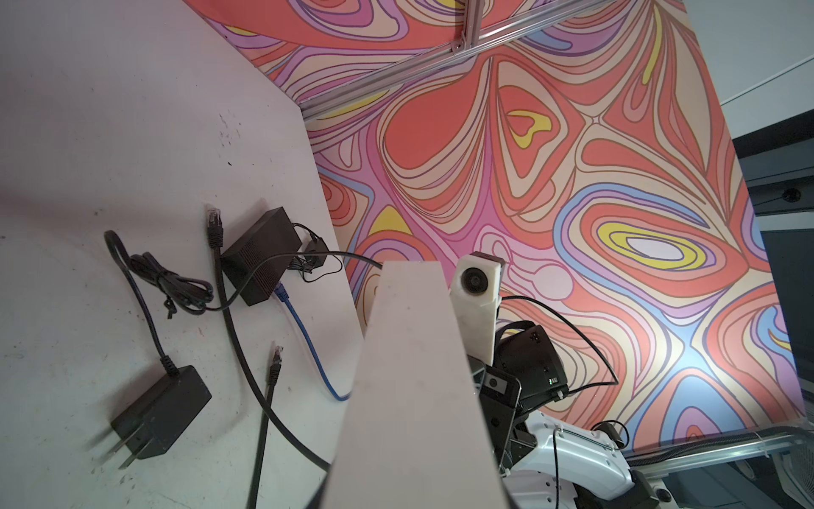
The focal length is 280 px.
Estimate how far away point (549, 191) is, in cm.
69.3
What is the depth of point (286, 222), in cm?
44.2
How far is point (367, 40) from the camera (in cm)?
62.2
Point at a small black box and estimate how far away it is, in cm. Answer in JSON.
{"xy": [272, 237], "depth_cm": 39.4}
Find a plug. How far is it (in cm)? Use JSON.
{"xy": [154, 421], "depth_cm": 20.2}
